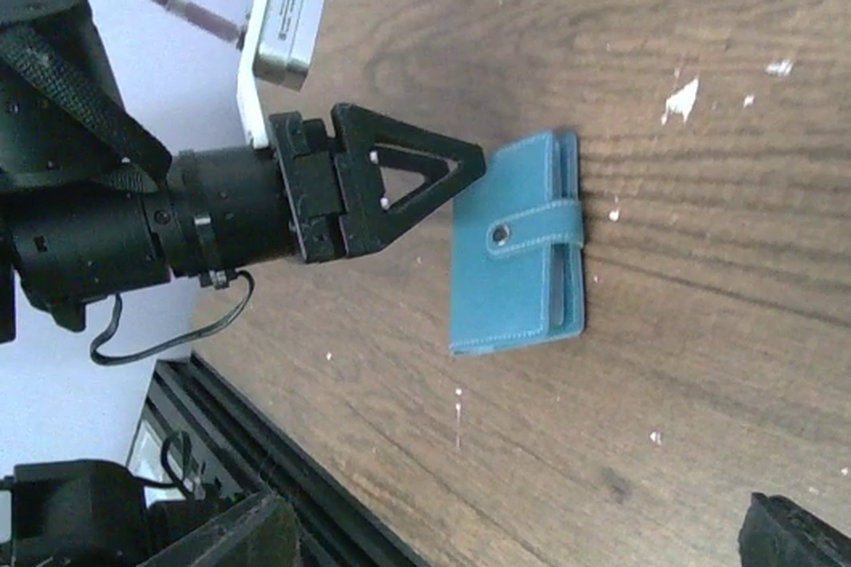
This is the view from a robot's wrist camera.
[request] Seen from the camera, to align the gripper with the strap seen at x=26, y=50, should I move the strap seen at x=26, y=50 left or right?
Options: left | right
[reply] right
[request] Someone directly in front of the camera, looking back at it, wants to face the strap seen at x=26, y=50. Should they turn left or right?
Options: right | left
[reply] right
